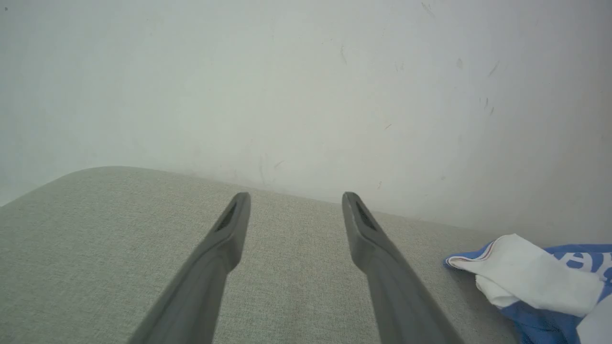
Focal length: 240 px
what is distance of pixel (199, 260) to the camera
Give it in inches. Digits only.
2.8
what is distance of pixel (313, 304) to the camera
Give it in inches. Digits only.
8.2
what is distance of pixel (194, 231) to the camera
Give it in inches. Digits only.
10.6
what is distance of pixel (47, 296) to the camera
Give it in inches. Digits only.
6.7
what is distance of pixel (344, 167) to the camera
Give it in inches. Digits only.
19.8
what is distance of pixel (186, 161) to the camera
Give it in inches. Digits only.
20.3
